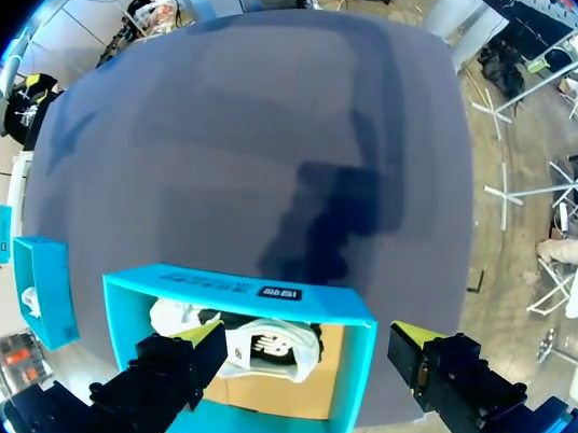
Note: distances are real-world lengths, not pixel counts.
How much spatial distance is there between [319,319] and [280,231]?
0.177 m

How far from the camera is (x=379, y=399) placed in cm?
31.6

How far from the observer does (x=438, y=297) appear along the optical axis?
12.79 inches

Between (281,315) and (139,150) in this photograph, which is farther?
(139,150)

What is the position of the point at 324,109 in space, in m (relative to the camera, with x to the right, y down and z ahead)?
(0.058, -0.193, 0.372)

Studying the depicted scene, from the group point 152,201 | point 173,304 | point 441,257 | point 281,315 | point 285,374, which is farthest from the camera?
point 152,201

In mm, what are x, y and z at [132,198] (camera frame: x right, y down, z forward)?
(-334, -46, 401)

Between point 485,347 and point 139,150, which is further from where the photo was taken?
point 485,347

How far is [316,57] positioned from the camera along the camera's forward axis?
0.383 m

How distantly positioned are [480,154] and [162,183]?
64.80 inches

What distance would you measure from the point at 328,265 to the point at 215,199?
0.219m

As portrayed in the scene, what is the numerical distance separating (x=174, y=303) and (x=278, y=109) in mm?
368

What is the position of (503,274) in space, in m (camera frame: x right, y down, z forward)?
(1.426, 0.345, 0.982)

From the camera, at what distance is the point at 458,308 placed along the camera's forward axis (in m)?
0.318

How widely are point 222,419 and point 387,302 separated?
1.287ft

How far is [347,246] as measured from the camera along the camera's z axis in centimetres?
35.0

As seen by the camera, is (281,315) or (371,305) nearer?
(281,315)

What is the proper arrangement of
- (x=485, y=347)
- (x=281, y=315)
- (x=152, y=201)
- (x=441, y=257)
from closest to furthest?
(x=281, y=315), (x=441, y=257), (x=152, y=201), (x=485, y=347)

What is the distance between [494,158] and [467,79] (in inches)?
26.52

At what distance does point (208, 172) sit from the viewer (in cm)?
38.4

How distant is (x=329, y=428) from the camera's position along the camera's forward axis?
28.3 cm

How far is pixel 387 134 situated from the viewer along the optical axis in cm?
35.8

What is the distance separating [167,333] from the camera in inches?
11.59
